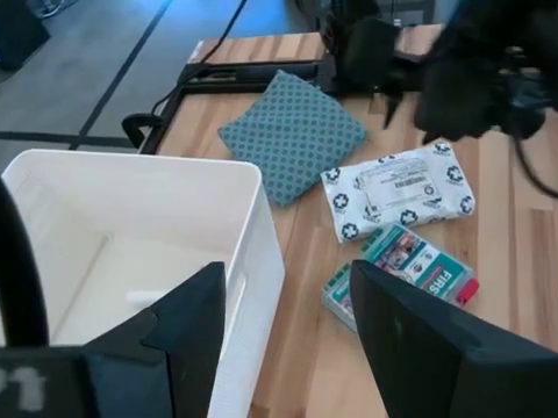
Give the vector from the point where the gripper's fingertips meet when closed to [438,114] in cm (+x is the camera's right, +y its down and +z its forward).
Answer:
(12.8, -9.8, 20.8)

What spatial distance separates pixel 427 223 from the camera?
0.549 m

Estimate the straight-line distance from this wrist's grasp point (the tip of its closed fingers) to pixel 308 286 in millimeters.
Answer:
438

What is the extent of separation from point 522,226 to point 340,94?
38.3 cm

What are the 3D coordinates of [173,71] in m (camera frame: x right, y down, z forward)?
(-0.685, -0.893, 2.406)

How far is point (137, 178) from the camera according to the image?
1.566 feet

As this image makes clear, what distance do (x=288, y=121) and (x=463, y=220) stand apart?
0.315m

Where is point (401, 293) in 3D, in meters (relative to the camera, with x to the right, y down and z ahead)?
(0.027, 0.018, 0.084)

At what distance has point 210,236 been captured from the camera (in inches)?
22.01

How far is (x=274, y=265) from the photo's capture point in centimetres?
48.0

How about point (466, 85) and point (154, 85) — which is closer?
point (466, 85)

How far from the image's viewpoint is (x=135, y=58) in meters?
2.598

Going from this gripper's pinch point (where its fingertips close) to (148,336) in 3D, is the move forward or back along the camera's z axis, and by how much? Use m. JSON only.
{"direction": "back", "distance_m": 0.048}

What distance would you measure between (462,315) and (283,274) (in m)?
0.466

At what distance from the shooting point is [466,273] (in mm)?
457

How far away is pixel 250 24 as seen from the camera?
8.211ft

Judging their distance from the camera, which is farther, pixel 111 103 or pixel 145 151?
pixel 111 103

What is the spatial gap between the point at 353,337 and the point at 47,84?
306.9cm

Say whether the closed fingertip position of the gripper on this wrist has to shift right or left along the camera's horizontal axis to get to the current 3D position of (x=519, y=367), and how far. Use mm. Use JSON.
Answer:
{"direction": "right", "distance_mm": 27}

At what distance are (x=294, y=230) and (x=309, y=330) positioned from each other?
0.157 m

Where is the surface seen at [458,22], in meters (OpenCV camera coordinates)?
(0.143, -0.150, 0.309)

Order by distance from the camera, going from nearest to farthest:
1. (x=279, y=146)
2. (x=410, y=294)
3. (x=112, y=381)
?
(x=112, y=381), (x=410, y=294), (x=279, y=146)

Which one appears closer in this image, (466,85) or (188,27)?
(466,85)

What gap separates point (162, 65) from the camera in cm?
246.7

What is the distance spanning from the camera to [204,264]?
0.590 metres

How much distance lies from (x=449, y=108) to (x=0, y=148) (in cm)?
290.3

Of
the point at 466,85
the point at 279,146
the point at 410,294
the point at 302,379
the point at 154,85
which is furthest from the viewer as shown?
the point at 154,85
